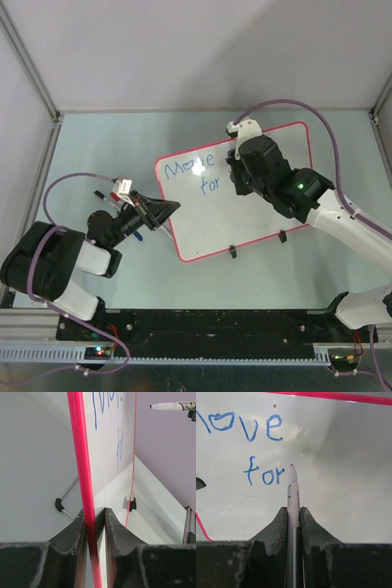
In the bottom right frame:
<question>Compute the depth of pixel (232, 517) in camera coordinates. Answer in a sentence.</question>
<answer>Relative to the camera, pixel (232, 517) sits at a depth of 30.5 centimeters.</answer>
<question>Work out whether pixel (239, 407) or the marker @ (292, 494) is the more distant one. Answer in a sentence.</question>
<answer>Of pixel (239, 407) and the marker @ (292, 494), the more distant from the viewpoint is pixel (239, 407).</answer>
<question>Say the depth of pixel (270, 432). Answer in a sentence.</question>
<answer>Pixel (270, 432) lies at roughly 19.8 centimeters from the camera.</answer>
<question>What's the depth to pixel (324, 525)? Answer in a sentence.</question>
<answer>Looking through the camera, pixel (324, 525) is about 29.2 centimeters away.</answer>
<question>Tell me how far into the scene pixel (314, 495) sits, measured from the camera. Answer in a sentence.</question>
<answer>The distance between the camera and pixel (314, 495) comes out to 25.1 centimeters.</answer>
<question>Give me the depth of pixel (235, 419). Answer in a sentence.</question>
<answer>Seen from the camera, pixel (235, 419) lies at a depth of 19.2 centimeters.</answer>
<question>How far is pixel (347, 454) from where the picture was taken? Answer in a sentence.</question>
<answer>From the viewpoint of this photo, pixel (347, 454) is 20.5 centimeters away.</answer>
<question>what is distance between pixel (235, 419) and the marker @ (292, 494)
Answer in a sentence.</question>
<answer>The straight-line distance between pixel (235, 419) and the marker @ (292, 494) is 11.2 centimeters.</answer>
